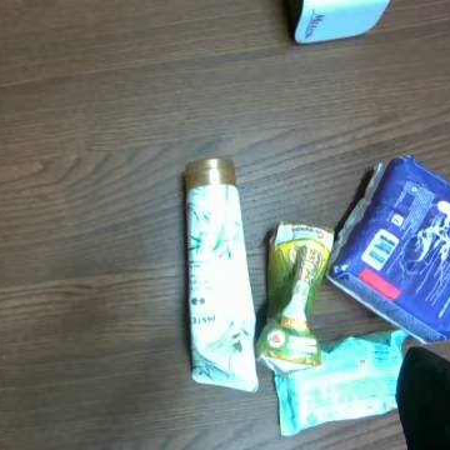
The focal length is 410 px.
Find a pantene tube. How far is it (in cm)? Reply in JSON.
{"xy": [220, 299], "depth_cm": 36.1}
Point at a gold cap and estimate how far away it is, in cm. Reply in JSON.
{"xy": [213, 170], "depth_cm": 37.6}
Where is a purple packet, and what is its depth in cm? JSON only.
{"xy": [423, 241], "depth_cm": 35.4}
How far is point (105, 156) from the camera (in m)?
0.421
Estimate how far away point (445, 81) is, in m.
0.438
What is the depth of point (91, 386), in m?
0.393
